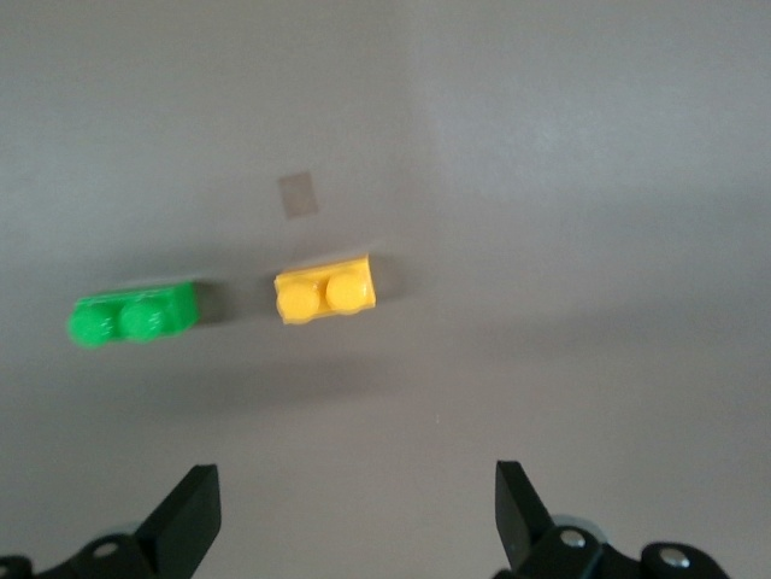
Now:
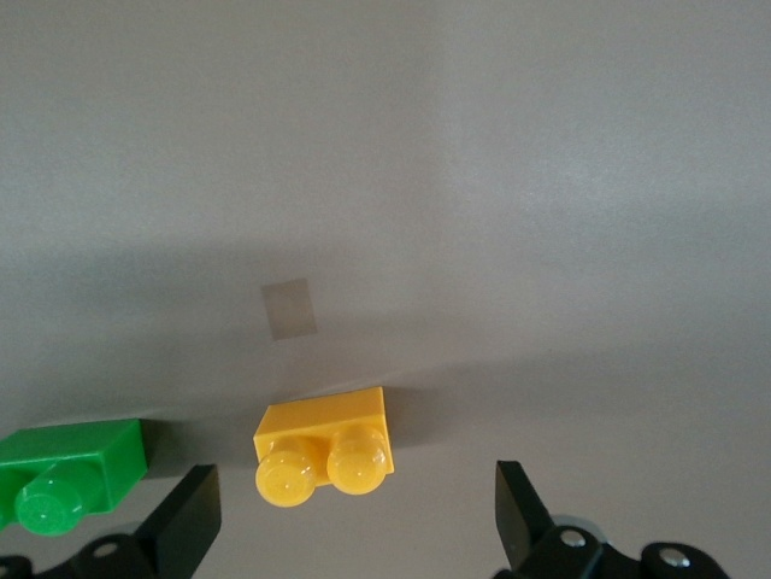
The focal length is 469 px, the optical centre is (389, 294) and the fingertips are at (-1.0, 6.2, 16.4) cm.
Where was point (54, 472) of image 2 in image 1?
[141, 301]
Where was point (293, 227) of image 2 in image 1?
[298, 133]
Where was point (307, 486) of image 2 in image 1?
[313, 304]
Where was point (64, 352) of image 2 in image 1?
[134, 231]
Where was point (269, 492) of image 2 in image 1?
[287, 308]
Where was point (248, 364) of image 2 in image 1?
[269, 237]
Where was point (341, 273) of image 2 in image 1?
[335, 167]
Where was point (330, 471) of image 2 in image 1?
[328, 296]
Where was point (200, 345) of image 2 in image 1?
[233, 223]
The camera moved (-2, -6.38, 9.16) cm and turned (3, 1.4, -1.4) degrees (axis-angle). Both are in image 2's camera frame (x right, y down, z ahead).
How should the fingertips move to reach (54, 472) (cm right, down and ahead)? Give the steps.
Match in image 1: (141, 301)
Lens distortion: small
With the camera's turn undone = (141, 301) rotated by (-3, -1.4, 1.4) degrees = (125, 320)
Parallax in y = 320 - 472 = -152 px
Pixels from centre = 320 - 294 = 26 px
Depth = (focal length * move down - pixels from centre * move ahead) / parallax = (469 * (-6.38) - 26 * 9.16) / (-152) = (-2992.22 - 238.16) / (-152) = -3230.38 / (-152) = 21.3 cm
Right of the camera ≈ -15.4 cm
Down from the camera ≈ 8.1 cm
From the fingertips = (right, down, depth) - fingertips = (-15.4, 8.1, 21.3) - (-1.0, 6.2, 16.4) = (-14.4, 1.9, 4.9) cm
Between the fingers? no
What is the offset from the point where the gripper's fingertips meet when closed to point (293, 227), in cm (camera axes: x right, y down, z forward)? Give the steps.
Match in image 1: (298, 133)
Lens distortion: small
With the camera's turn undone = (298, 133) rotated by (-3, -1.4, 1.4) degrees = (291, 157)
Parallax in y = 157 - 227 = -70 px
Pixels from centre = 157 - 294 = -137 px
Depth = (focal length * move down - pixels from centre * move ahead) / parallax = (469 * (-6.38) - (-137) * 9.16) / (-70) = (-2992.22 - (-1254.92)) / (-70) = -1737.3 / (-70) = 24.8 cm
Right of the camera = (x - centre x) * depth / focal length = (293 - 389) * 24.8 / 469 = -5.1 cm
Down from the camera = (y - centre y) * depth / focal length = (227 - 294) * 24.8 / 469 = -3.5 cm
From the fingertips = (right, down, depth) - fingertips = (-5.1, -3.5, 24.8) - (-1.0, 6.2, 16.4) = (-4.1, -9.7, 8.4) cm
Between the fingers? no
